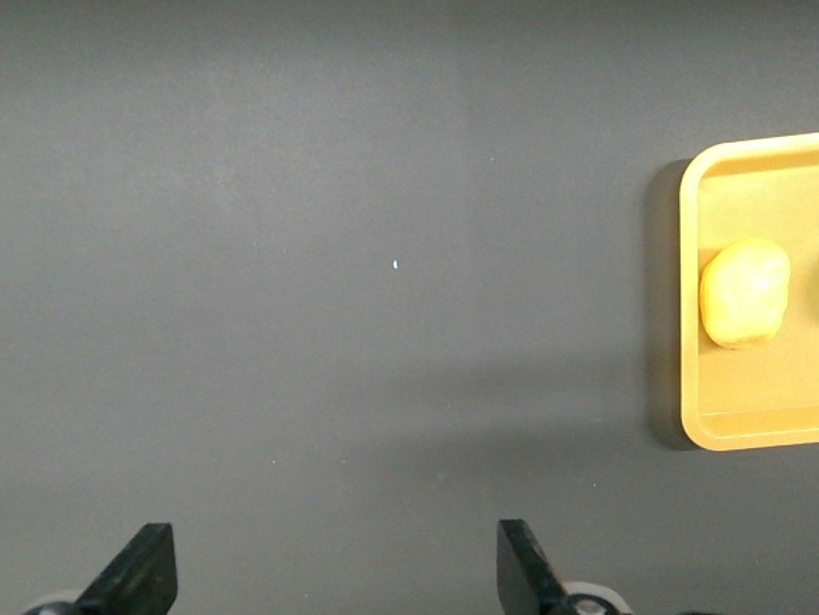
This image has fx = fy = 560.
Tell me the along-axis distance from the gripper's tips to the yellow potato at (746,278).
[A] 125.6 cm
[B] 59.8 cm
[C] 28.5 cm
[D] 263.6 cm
[C]
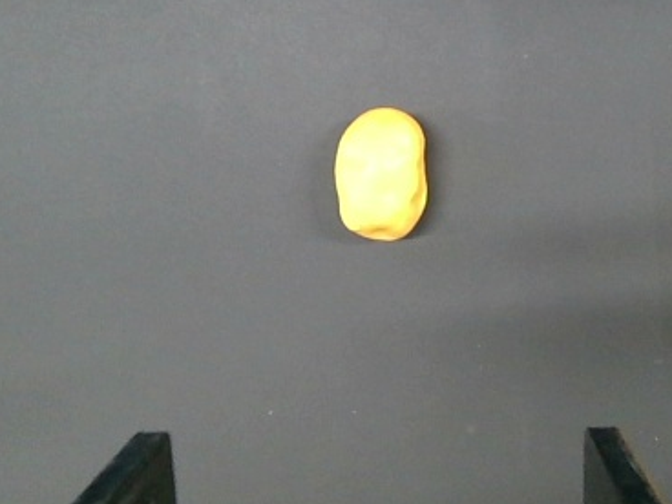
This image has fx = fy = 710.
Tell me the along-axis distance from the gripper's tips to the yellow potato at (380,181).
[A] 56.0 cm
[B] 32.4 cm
[B]
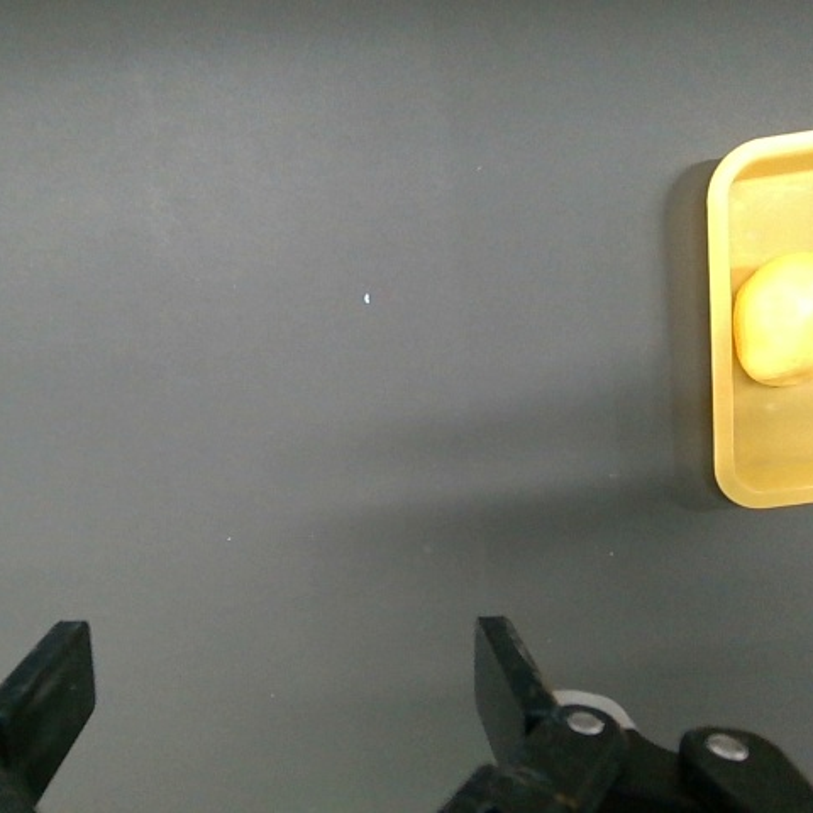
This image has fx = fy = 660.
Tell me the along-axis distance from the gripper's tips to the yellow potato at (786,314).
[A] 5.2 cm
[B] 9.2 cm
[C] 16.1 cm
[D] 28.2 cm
[D]
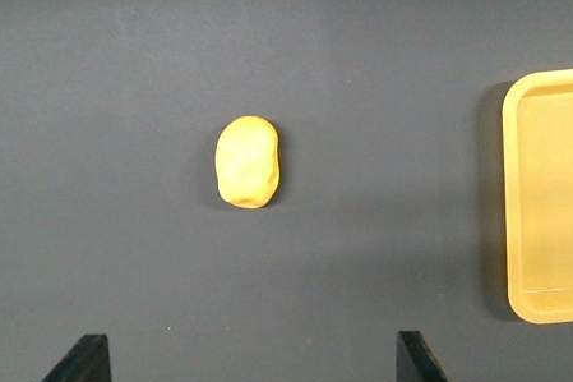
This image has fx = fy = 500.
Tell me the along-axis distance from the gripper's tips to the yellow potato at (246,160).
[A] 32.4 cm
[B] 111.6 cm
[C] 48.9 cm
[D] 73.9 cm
[A]
